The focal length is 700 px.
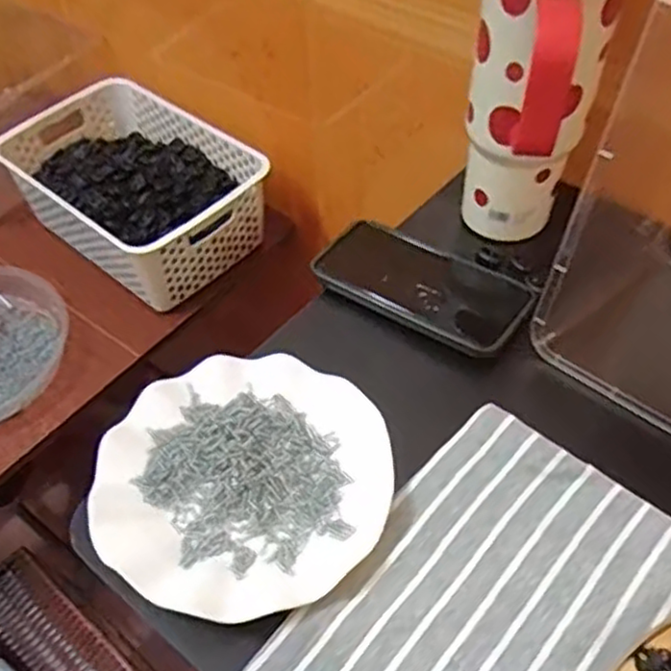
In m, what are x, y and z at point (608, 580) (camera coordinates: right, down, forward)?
(0.159, 0.143, 0.397)

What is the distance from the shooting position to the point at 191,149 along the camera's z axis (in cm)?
92.5

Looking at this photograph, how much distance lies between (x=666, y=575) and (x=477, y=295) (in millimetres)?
316

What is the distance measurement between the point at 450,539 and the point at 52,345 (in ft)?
1.88

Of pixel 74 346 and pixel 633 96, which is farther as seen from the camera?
pixel 74 346

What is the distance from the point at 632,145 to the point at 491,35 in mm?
185

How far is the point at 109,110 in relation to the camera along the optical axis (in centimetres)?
99.7

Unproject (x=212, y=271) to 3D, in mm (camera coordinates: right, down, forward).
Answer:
(-150, -74, 867)

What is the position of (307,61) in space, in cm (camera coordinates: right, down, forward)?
(-3.2, -28.7, 79.6)

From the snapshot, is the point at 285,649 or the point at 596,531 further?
the point at 596,531

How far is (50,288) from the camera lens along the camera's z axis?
88.5 centimetres

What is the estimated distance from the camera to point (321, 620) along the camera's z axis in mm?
378

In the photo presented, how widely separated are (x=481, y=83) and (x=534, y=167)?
0.07 m

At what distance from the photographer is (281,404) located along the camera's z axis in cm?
47.5

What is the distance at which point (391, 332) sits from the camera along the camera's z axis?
0.54 m

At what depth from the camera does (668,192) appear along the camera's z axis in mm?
599

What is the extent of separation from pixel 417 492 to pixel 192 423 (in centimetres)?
15.6

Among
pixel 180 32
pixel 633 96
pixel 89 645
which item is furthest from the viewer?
pixel 180 32

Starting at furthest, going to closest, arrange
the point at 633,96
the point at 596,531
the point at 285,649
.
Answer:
the point at 633,96, the point at 596,531, the point at 285,649

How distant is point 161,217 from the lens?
0.85 metres

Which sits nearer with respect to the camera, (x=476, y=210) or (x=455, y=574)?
(x=455, y=574)

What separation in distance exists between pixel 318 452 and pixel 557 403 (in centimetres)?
20.3

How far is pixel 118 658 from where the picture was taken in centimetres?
77.0
